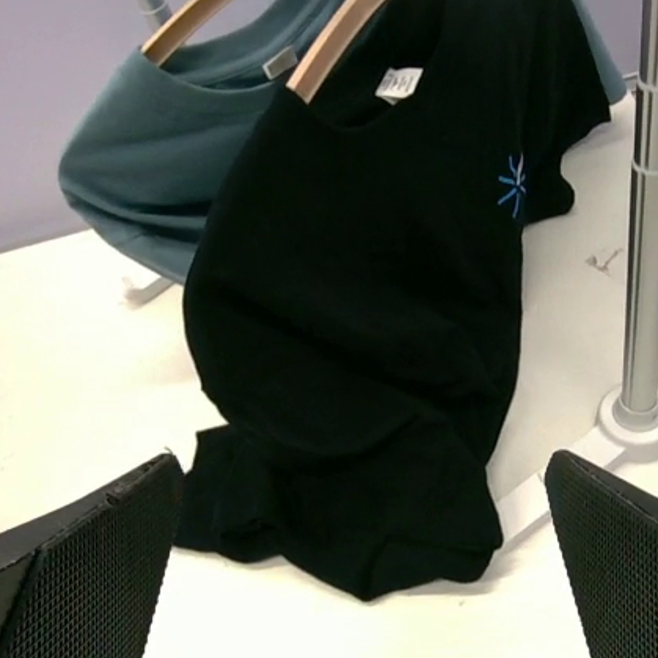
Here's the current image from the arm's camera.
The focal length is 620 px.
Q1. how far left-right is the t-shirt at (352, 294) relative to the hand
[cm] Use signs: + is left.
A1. 1.0

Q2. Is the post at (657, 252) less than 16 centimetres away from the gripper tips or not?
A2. No

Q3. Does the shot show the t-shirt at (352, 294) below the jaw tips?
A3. No

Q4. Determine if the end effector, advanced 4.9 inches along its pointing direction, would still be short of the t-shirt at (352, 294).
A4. Yes

